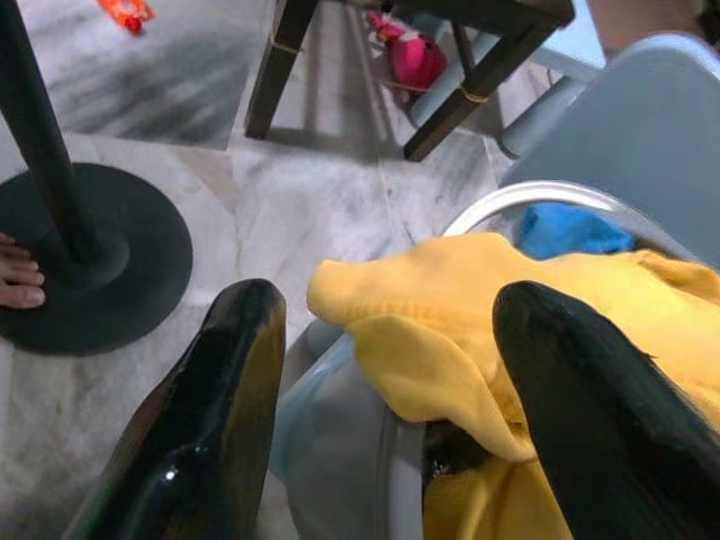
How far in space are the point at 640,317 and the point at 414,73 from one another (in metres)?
0.926

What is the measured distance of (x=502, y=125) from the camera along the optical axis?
1137mm

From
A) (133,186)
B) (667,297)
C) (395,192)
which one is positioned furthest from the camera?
(395,192)

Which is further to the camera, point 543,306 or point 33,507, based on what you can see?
point 33,507

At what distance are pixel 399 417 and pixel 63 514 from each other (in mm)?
626

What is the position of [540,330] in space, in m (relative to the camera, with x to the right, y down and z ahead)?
(0.033, 0.011, 0.084)

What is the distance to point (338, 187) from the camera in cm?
88.6

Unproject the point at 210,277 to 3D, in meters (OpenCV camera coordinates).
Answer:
(-0.246, 0.015, 0.742)

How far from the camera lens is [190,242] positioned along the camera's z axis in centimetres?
72.9

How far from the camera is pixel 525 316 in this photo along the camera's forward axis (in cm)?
9.0

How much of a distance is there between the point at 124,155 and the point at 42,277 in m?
0.233

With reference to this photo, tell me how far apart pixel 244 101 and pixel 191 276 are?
34.9 centimetres

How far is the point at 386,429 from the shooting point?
0.180 metres

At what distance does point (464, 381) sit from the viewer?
158 millimetres

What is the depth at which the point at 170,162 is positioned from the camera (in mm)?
765

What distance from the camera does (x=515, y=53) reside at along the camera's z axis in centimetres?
68.6

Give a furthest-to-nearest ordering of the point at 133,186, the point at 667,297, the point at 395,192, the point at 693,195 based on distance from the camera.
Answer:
the point at 395,192 → the point at 133,186 → the point at 693,195 → the point at 667,297

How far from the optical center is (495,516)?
174 mm

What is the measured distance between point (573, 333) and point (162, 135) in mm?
826

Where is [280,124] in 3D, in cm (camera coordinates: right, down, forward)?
(-15.6, -27.6, 87.3)

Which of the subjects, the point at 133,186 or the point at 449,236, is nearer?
the point at 449,236

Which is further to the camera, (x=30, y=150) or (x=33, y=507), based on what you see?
(x=33, y=507)

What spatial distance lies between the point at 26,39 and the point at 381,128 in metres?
0.711
